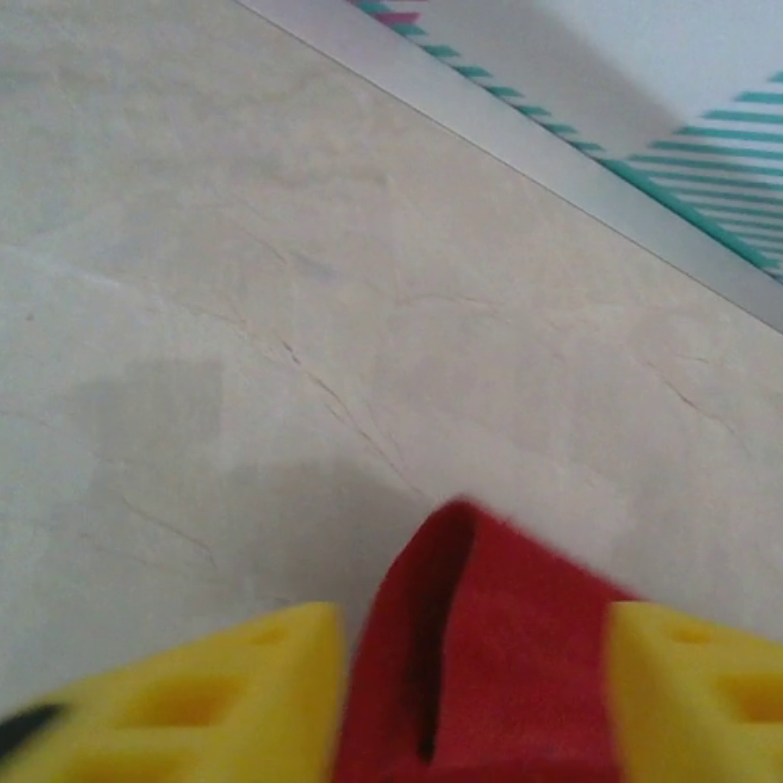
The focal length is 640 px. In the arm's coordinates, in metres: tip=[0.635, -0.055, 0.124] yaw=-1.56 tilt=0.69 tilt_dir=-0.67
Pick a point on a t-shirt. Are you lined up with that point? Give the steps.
T-shirt: at (496, 653)
Going straight down, the gripper lands at: (314, 542)
Gap right in the image ≈ 0.045 m
Gap up in the image ≈ -0.030 m
Image right, in the arm's axes = (cos(yaw), sin(yaw)) = (cos(-1.56), sin(-1.56)) = (0.011, -1.000)
Image up, in the arm's axes = (-sin(yaw), cos(yaw)) = (1.000, 0.011)
Move = gap right × image right + gap up × image up = 0.045 × (0.011, -1.000) + (-0.030) × (1.000, 0.011) = (-0.030, -0.045) m
Goal = tip + move = (0.635, -0.055) + (-0.030, -0.045) = (0.605, -0.100) m
Length of the move = √((-0.030)² + (-0.045)²) = 0.054 m
Lined up (within 0.02 m)? 0.054 ≥ 0.02, so no
